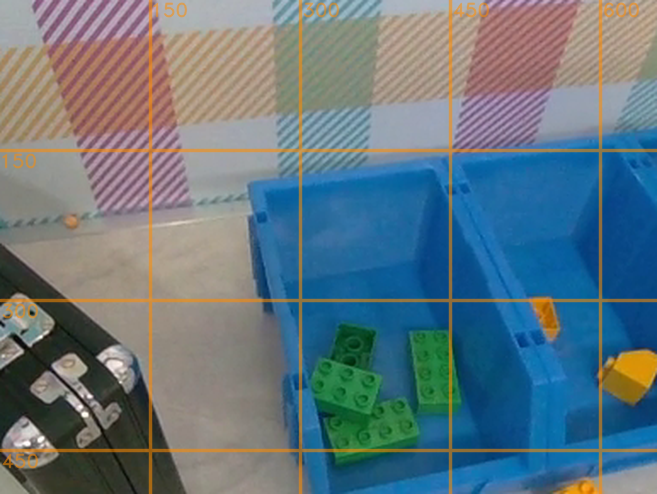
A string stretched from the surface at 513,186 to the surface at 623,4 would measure 19.7 cm.
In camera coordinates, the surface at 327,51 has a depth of 56.7 cm.
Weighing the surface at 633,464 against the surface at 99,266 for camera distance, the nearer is the surface at 633,464.
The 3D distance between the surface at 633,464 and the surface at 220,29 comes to 44.3 cm.
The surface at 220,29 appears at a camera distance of 53.4 cm.
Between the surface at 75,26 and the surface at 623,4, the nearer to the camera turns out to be the surface at 75,26.
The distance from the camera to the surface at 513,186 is 55.0 cm.
